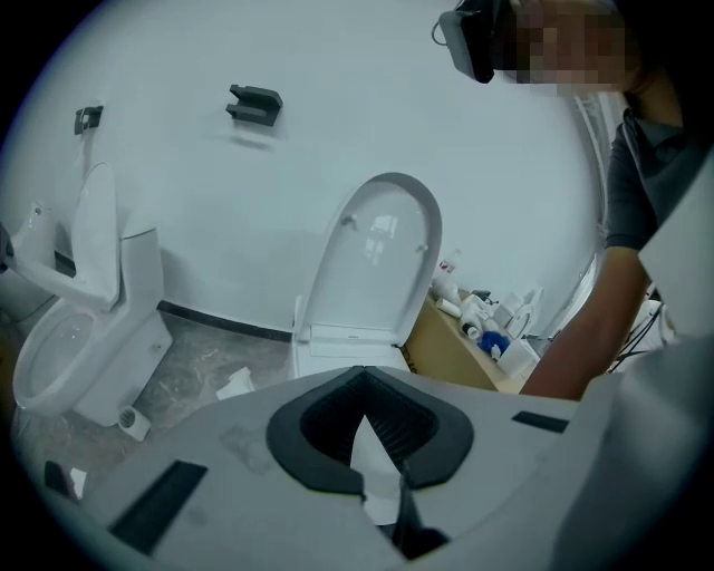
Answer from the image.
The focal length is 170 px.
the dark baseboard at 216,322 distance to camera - 0.771 m
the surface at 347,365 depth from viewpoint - 0.457 m
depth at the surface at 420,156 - 0.538 m
